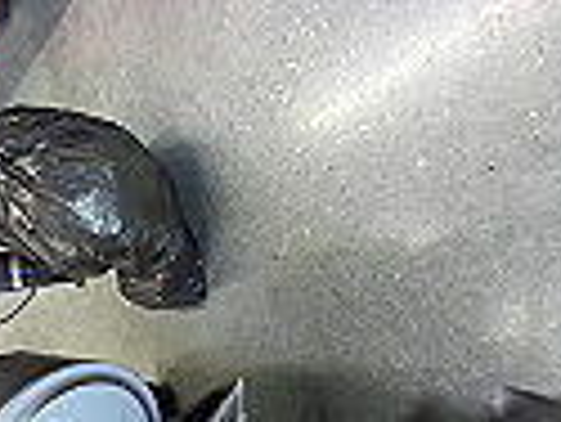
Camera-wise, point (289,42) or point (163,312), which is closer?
Point (289,42) is closer.

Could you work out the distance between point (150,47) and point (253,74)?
It's about 235 millimetres.

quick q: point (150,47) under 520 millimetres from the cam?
no

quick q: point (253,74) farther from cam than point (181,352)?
no

